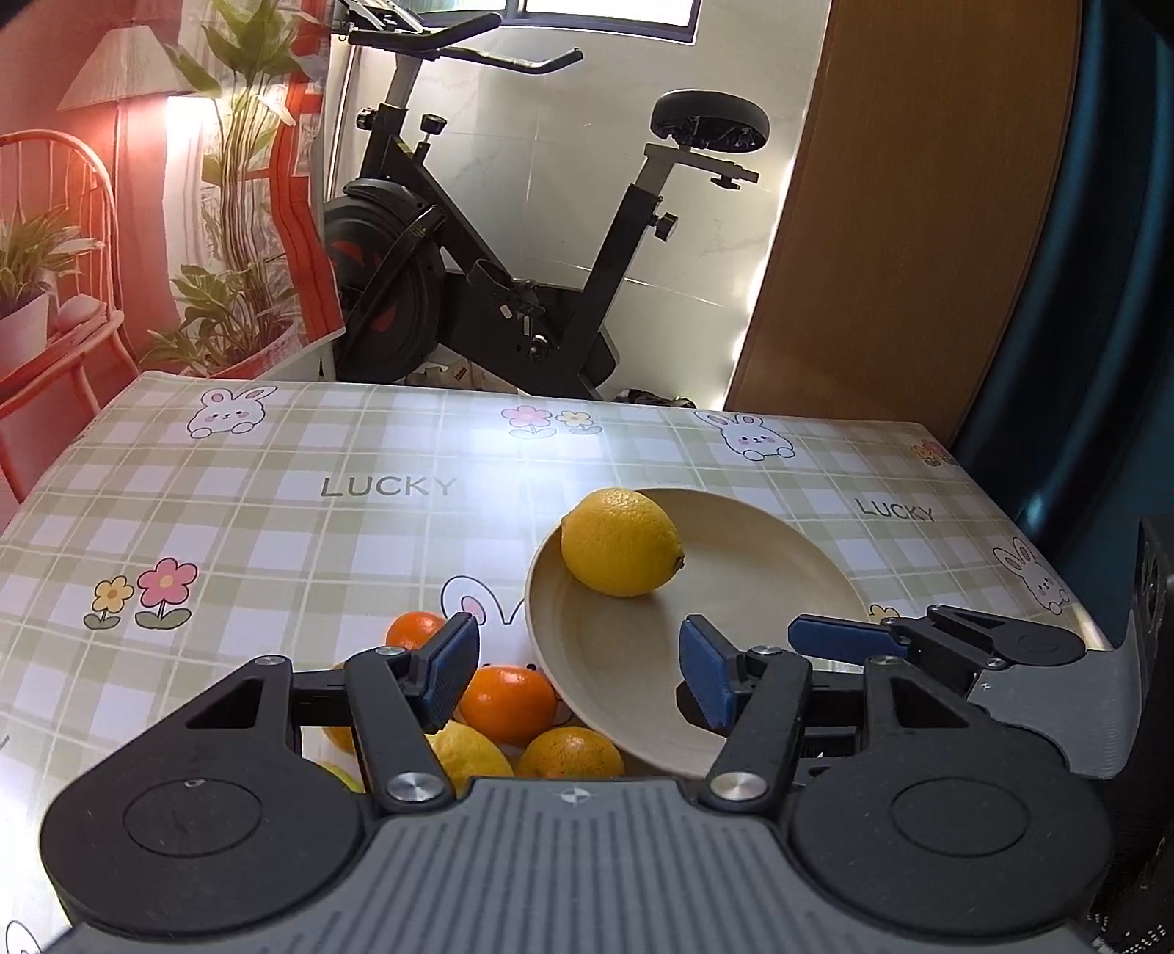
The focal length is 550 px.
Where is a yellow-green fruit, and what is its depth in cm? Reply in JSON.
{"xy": [621, 544], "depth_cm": 26.7}
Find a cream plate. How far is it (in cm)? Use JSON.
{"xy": [752, 571], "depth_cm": 32.5}
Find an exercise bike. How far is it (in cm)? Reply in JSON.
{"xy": [389, 227], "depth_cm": 99.7}
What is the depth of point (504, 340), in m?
1.108
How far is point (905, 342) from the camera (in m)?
0.553
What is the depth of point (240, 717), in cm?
7.7
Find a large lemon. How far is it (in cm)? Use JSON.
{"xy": [462, 750], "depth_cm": 16.0}
